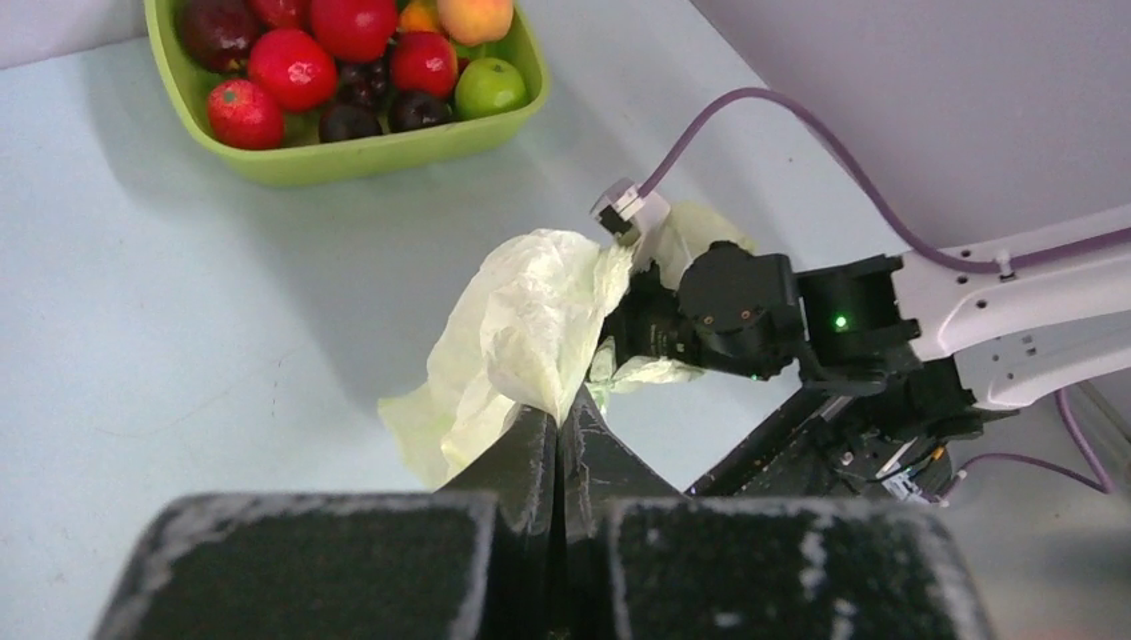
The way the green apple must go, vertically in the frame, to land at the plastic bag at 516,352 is down.
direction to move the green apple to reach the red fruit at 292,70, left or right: left
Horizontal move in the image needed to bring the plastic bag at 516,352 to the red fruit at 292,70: left.
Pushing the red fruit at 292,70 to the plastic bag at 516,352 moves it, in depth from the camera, closer
